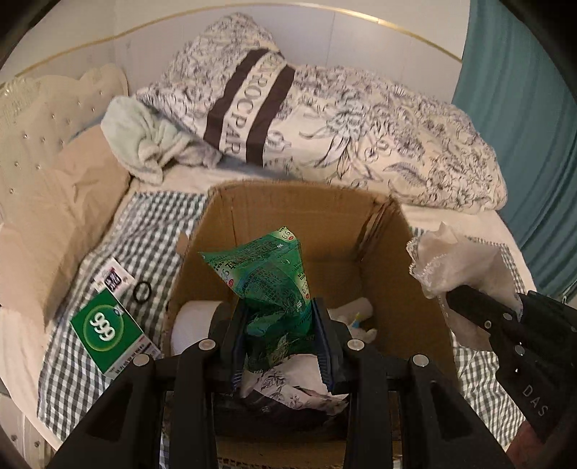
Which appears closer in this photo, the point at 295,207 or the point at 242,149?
the point at 295,207

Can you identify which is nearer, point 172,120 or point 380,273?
point 380,273

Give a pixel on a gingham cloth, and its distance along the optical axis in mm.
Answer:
(152,223), 391 mm

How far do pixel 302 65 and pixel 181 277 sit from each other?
0.848 m

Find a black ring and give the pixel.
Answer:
(142, 290)

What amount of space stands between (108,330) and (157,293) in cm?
12.0

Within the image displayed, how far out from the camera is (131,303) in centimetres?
28.5

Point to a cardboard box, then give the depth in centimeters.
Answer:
[299, 212], 27.9 centimeters

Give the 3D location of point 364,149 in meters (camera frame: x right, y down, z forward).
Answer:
(0.180, -0.208, 0.419)

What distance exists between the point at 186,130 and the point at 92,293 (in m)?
0.392

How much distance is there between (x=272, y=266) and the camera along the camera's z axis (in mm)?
107

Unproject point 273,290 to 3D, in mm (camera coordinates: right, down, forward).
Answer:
(-3, 20, 100)

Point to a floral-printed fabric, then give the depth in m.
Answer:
[289,390], 0.167 m

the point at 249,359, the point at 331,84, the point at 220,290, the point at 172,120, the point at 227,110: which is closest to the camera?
the point at 249,359

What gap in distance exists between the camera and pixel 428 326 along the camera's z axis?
0.552ft

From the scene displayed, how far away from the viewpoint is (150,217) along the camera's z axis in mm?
401

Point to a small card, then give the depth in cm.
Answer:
(114, 280), 29.4 cm

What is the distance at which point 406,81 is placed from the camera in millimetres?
765

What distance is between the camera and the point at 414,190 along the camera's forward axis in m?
0.453

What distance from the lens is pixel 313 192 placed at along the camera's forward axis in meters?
0.256

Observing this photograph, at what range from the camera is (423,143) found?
1.487 feet

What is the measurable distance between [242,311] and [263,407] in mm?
134

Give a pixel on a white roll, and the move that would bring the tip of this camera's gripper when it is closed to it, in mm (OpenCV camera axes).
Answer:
(191, 321), offset (-64, 19, 17)
